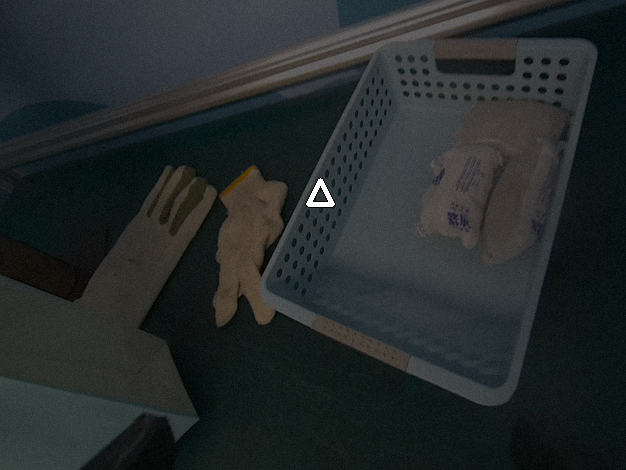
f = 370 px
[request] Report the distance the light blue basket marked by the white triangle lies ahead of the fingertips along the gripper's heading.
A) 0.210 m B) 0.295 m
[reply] B
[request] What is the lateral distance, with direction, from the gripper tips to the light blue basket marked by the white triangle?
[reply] 0.017 m to the left.
